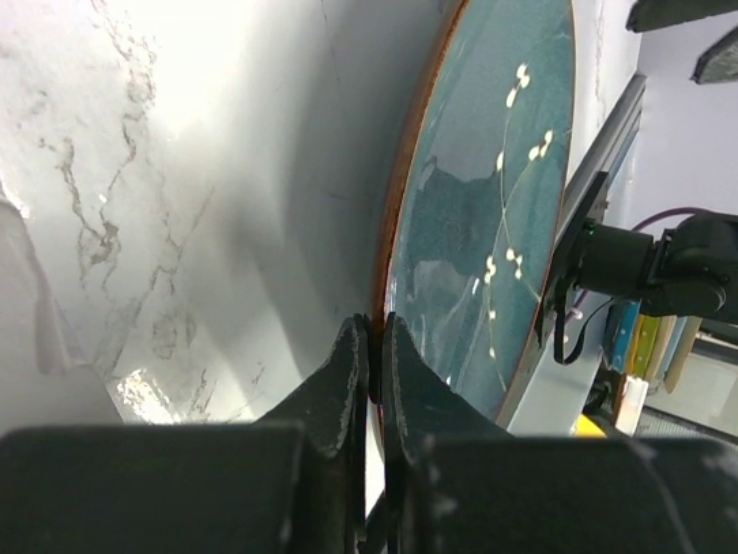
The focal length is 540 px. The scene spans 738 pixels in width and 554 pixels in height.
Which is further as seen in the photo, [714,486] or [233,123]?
[233,123]

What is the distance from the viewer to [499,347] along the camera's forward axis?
0.927ft

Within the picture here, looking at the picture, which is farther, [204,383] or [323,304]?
[323,304]

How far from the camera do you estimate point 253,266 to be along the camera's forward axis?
0.145 metres

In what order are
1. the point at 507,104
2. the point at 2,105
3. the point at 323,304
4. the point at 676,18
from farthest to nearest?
the point at 676,18 → the point at 507,104 → the point at 323,304 → the point at 2,105

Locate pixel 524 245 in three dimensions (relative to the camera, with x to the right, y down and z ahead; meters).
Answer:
(0.085, -0.017, 0.288)

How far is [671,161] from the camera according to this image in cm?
69.9

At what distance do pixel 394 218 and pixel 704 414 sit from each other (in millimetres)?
4537

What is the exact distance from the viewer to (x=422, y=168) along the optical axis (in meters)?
0.180

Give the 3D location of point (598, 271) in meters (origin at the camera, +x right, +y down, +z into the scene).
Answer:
(0.201, -0.005, 0.460)

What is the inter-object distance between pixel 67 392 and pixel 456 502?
87 millimetres

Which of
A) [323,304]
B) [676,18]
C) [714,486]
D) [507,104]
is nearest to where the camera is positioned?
[714,486]

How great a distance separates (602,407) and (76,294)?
13.684ft

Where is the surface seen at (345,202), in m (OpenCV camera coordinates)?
(-0.008, -0.024, 0.173)

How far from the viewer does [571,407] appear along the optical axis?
0.806m

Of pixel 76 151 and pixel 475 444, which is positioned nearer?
pixel 475 444

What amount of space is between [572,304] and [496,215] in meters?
0.313

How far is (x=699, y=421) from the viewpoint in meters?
3.804

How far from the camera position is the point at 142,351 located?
122mm

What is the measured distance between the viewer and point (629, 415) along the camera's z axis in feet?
11.200

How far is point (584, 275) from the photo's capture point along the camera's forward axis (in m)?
0.469

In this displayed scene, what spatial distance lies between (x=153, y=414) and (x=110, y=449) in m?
0.103

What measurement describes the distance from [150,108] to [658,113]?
72.3cm
